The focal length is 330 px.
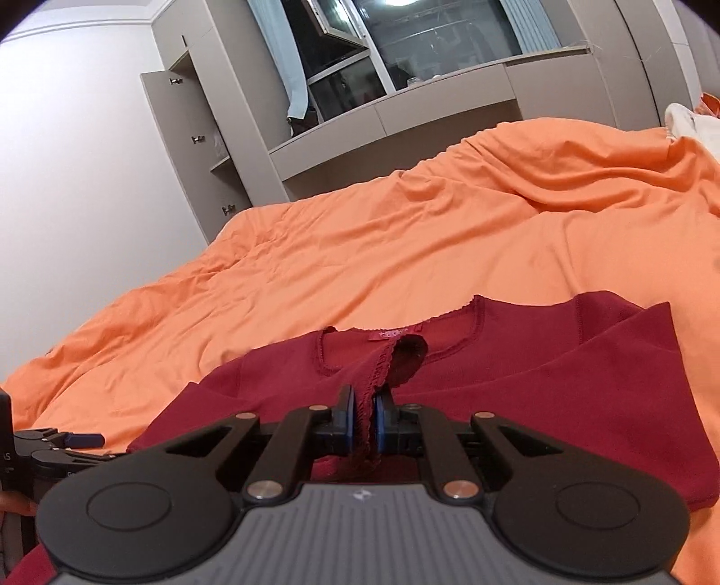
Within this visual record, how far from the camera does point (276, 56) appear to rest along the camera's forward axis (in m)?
1.756

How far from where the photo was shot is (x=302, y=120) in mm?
1746

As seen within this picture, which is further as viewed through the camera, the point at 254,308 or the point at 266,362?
the point at 254,308

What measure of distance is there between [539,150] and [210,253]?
1.080m

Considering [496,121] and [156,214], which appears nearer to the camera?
[496,121]

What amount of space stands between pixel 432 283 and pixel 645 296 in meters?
0.266

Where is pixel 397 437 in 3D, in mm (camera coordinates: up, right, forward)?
(-37, 10, 93)

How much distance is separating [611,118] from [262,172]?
6.367 ft

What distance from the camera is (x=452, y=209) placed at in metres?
0.649

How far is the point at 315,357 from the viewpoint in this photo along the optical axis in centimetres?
33.9

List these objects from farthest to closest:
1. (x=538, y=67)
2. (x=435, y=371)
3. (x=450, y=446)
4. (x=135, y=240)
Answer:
(x=135, y=240) > (x=538, y=67) > (x=435, y=371) > (x=450, y=446)

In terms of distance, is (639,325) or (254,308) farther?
(254,308)

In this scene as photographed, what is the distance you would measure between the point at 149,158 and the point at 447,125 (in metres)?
1.750

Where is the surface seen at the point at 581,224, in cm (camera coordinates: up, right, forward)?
(12.2, 30.1, 37.8)

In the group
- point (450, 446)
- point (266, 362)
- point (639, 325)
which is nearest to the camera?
point (450, 446)

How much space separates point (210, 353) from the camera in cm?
50.0

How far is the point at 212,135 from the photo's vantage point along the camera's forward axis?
1.981m

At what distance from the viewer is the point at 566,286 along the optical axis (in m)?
0.288

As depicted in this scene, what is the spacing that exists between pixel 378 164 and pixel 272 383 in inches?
66.57

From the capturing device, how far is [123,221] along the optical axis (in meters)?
1.463

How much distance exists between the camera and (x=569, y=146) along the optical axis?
1.584 feet

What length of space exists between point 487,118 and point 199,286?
1.487 m

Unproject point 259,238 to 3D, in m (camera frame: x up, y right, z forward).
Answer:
(0.274, -0.386, 1.179)
